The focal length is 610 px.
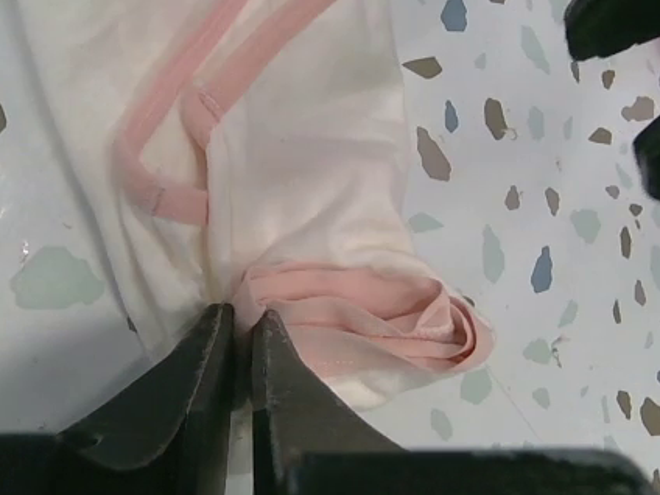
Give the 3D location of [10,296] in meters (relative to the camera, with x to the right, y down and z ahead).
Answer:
(-0.071, 0.011, 0.129)

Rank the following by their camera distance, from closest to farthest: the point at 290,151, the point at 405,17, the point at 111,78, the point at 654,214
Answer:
the point at 111,78 < the point at 290,151 < the point at 405,17 < the point at 654,214

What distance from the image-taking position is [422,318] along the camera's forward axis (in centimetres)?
15.7

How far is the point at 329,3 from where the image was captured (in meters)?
0.171

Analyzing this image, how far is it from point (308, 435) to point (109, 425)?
0.087 ft

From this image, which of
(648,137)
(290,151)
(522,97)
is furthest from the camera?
(522,97)

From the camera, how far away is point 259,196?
0.154 meters

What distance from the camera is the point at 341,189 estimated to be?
165mm

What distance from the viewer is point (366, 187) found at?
0.170 m

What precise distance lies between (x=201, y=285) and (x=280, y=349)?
3.7 centimetres

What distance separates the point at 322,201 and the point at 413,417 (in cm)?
7.6

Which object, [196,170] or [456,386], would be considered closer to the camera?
[196,170]

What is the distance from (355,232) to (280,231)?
2.1 cm

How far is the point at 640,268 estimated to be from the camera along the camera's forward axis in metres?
0.280

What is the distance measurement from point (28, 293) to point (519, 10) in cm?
21.8

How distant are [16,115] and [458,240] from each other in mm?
144

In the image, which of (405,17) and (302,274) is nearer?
(302,274)

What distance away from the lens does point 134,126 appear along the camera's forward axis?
0.459ft

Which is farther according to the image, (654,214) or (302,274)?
(654,214)

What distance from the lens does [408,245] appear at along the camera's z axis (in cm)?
17.5

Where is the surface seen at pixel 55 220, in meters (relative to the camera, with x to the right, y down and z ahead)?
(-0.064, -0.006, 0.136)

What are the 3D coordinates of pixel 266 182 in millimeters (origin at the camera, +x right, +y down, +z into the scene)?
(-16, -17, 155)

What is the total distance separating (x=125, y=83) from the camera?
142 mm
